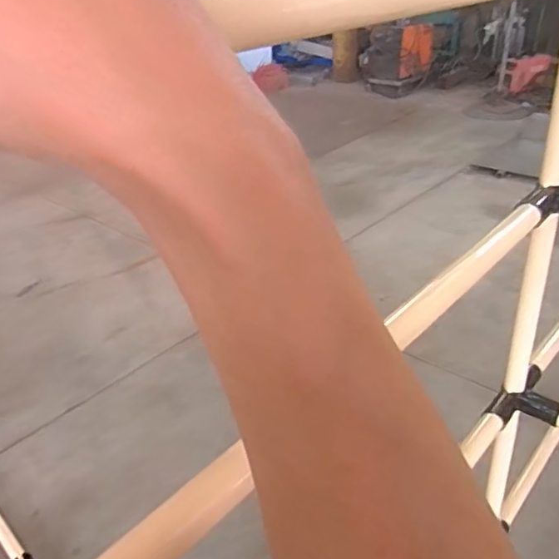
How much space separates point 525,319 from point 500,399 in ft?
0.42

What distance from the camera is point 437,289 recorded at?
0.47 m

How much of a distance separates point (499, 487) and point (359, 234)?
63.31 inches

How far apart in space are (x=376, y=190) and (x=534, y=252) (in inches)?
80.68

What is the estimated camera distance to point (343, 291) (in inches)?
4.58

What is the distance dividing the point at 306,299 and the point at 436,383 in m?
1.70

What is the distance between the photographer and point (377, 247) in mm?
2310

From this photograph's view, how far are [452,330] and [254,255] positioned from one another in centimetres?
173.3

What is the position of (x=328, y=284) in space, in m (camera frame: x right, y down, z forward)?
(0.010, 0.001, 0.115)

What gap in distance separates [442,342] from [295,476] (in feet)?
5.66

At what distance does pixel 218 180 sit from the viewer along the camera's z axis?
109mm

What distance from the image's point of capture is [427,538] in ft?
0.41

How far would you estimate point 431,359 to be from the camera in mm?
1789

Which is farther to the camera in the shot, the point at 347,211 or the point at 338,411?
the point at 347,211

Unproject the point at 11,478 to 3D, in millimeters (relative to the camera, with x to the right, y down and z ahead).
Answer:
(-672, 499, 1397)

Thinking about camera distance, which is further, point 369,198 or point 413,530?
point 369,198

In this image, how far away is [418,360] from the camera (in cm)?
176.0

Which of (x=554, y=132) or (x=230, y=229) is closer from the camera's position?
(x=230, y=229)

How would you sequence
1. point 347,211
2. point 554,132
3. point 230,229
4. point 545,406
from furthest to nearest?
point 347,211, point 545,406, point 554,132, point 230,229

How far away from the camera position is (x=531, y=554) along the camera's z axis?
125.2 cm

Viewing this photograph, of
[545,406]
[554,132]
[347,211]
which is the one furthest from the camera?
[347,211]

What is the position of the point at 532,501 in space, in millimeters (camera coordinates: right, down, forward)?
(578, 505, 1291)

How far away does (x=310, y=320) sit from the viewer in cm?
11.6
